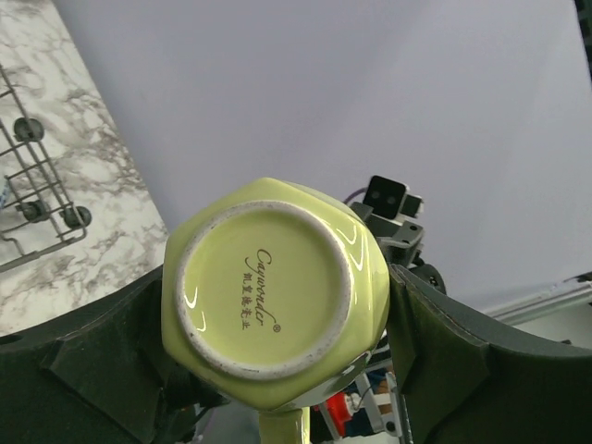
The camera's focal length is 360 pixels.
The 3D distance between point x=290, y=293 and point x=479, y=236 comes to eighty-two centimetres.
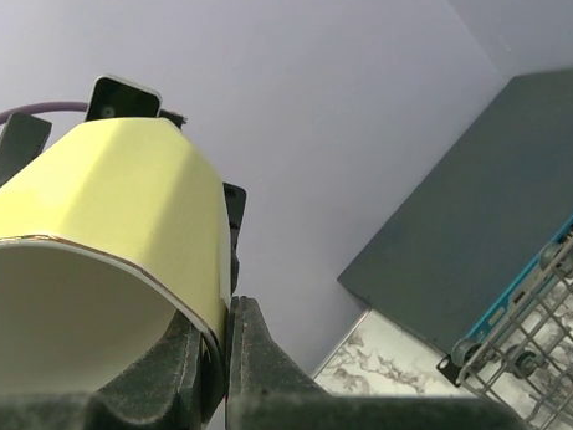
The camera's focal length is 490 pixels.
The 3D distance between point x=281, y=26 and point x=198, y=327 comes to sixty-seven centimetres.
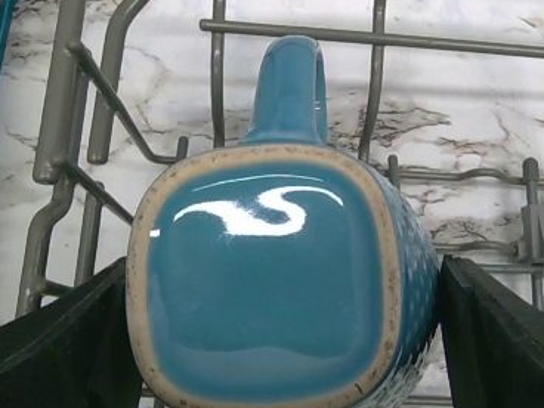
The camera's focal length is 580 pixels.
The 3D distance between point x=515, y=80 and point x=262, y=328 comes to twenty centimetres.
